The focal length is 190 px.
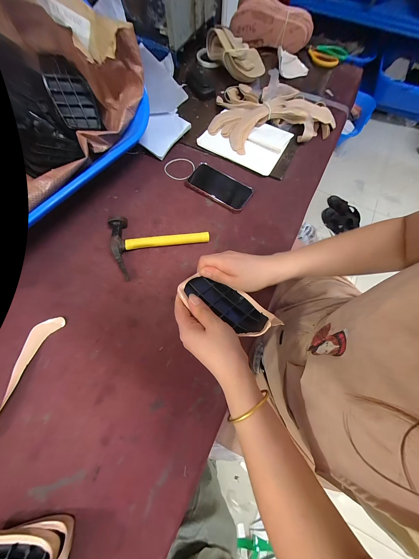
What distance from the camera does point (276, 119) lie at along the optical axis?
0.51 metres

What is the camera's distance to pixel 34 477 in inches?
11.16

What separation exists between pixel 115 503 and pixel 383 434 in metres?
0.36

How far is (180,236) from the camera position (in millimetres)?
403

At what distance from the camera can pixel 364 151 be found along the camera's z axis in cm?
138.4

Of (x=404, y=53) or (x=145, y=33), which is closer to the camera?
(x=145, y=33)

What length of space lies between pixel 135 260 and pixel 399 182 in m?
1.92

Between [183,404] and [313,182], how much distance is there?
1.840 feet

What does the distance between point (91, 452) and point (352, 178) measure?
187.6 cm

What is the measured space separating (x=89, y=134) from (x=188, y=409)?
21.91 inches

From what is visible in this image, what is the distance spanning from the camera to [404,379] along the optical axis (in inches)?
5.63

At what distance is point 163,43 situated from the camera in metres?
0.53

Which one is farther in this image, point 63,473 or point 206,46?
point 206,46

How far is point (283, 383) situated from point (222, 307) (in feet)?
0.54

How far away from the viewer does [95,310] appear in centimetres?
36.4

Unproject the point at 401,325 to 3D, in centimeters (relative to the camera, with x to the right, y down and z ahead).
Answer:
(16.0, 3.8, 16.2)

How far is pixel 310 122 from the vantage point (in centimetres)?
50.0

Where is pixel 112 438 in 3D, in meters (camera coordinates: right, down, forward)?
(-0.150, 0.245, 0.301)

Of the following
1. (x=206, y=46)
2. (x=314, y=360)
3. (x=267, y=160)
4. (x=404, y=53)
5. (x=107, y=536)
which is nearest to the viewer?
(x=314, y=360)

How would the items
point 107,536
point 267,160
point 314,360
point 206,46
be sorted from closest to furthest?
point 314,360
point 107,536
point 267,160
point 206,46

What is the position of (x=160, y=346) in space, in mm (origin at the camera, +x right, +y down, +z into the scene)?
(-88, 119, 348)

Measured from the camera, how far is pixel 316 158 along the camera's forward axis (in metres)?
0.50
